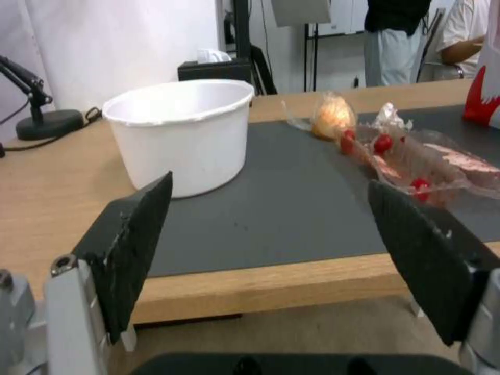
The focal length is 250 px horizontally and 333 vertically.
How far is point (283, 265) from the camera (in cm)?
25.5
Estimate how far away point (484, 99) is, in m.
0.49
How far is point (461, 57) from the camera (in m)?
1.67
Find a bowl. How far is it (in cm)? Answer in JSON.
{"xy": [179, 133], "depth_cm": 31.1}
